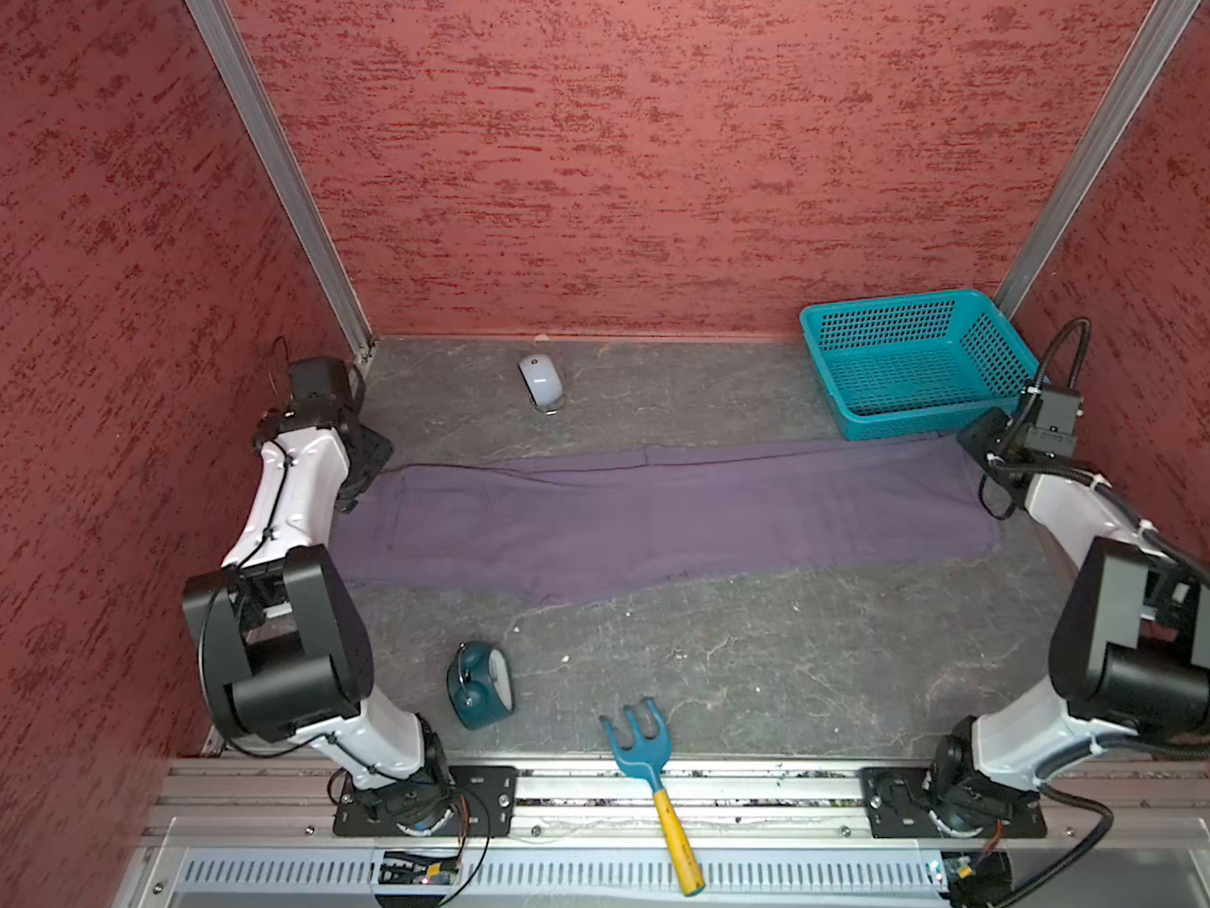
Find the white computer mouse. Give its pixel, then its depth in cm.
(538, 370), 108.0 cm
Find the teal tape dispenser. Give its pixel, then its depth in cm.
(481, 690), 76.4 cm
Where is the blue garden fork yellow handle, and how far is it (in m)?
(648, 758), 0.766 m
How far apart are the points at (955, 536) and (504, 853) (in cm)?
73.2
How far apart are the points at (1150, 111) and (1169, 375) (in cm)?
35.9
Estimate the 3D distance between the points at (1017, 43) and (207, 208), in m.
1.076
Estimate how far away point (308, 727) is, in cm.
49.4
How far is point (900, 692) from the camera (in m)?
0.843
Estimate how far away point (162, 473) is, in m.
0.761
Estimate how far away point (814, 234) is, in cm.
108.4
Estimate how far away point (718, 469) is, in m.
1.061
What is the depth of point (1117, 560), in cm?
47.9
